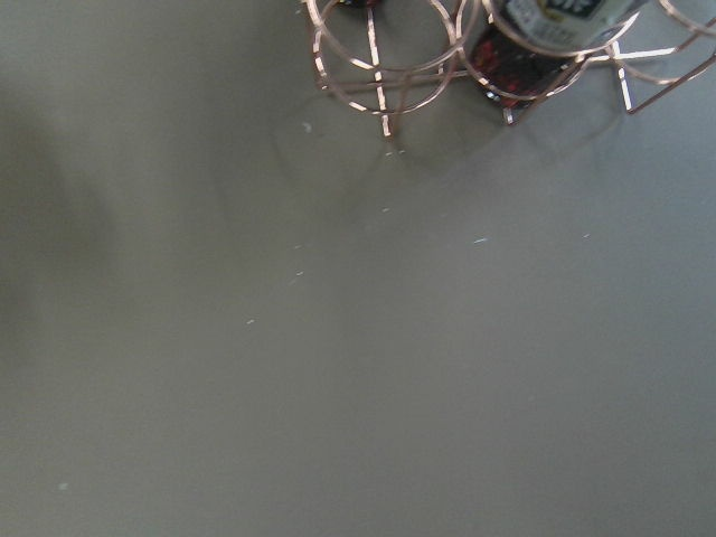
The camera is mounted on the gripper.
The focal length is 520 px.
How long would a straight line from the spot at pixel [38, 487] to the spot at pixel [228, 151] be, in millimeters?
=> 268 mm
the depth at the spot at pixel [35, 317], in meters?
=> 0.36 m
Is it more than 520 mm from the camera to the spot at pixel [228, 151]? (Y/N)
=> N
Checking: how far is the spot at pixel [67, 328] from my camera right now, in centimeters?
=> 36 cm
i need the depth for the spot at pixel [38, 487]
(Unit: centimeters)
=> 36 cm
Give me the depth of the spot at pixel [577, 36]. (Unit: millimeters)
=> 272 mm
